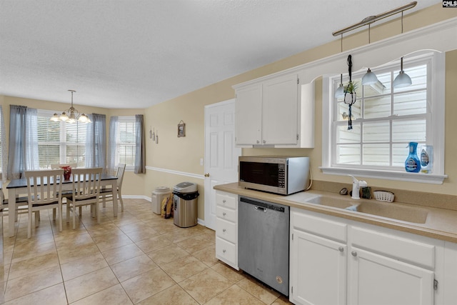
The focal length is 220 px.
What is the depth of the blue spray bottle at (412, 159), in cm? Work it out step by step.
Edges: (412, 141), (412, 172)
Actual span ≈ 25.4 cm
Apparent span = 172 - 141 = 31 px
Depth = focal length × actual span / apparent span = 220 × 25.4 / 31 = 180.3 cm
